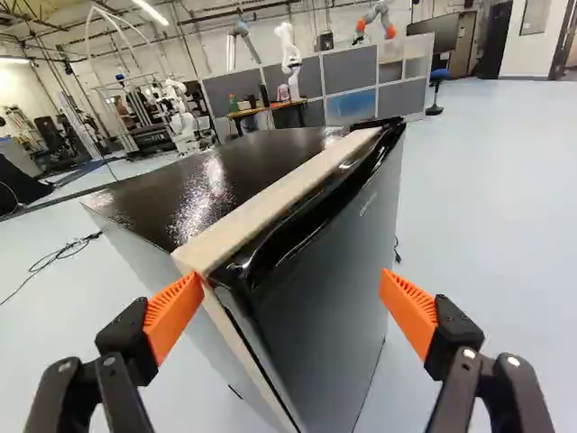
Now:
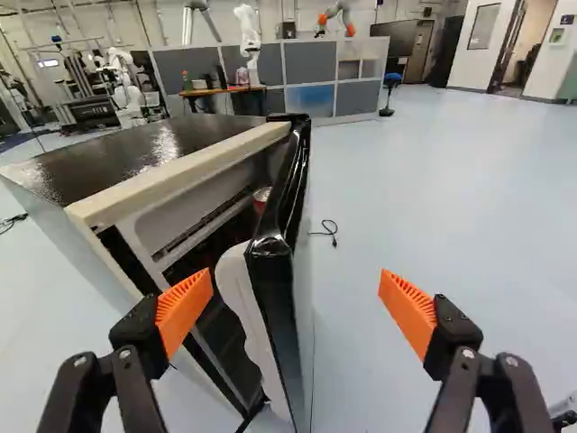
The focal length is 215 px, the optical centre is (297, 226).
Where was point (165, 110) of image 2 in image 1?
[214, 132]
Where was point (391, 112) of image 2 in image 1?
[440, 110]
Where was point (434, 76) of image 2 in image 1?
[482, 67]
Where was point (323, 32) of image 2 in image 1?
[361, 38]
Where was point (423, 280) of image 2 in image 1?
[519, 303]
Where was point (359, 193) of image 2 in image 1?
[417, 200]
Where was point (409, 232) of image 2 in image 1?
[489, 244]
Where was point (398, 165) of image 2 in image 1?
[459, 167]
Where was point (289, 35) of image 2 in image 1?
[328, 46]
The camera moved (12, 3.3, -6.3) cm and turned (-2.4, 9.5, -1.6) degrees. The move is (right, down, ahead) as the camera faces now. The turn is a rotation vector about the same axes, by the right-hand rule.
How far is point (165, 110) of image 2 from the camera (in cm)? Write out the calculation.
Same point in image 1: (214, 132)
Lens distortion: small
Corrected for the turn = (214, 132) rotated by (2.4, -9.5, 1.6) degrees = (171, 109)
Parallax in x = 171 - 165 = 6 px, too small to triangulate
Depth by eye ≈ 274.2 cm
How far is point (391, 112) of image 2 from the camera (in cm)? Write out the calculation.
Same point in image 1: (440, 110)
Lens distortion: small
Corrected for the turn = (440, 110) rotated by (2.4, -9.5, 1.6) degrees = (399, 113)
Parallax in x = 399 - 391 = 8 px, too small to triangulate
Depth by eye ≈ 405.4 cm
